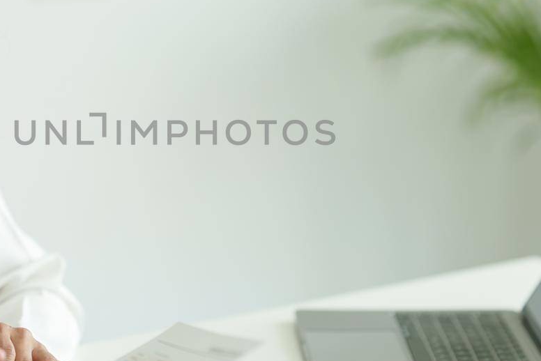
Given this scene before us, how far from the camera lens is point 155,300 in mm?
2795

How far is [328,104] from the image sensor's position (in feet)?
9.84

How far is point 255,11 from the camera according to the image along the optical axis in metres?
2.79

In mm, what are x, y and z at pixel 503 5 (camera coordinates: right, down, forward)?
(636, -479, 3075)

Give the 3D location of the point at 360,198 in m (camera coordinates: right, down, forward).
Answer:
(0.25, 0.05, 3.13)

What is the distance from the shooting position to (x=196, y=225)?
283cm

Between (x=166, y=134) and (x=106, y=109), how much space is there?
182 mm

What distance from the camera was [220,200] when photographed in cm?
286

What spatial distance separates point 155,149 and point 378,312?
48.3 inches

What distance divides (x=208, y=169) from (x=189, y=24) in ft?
1.25

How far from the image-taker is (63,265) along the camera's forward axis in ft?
5.05

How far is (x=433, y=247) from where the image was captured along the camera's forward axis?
130 inches

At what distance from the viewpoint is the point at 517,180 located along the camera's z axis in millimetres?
3403

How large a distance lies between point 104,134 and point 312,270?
2.55 feet

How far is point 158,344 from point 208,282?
1885 millimetres

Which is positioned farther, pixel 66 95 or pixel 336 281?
pixel 336 281

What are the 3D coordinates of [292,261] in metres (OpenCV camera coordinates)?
(0.06, 0.22, 3.03)

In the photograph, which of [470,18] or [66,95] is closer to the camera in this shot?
[66,95]

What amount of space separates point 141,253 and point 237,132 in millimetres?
396

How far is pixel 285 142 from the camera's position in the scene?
116 inches
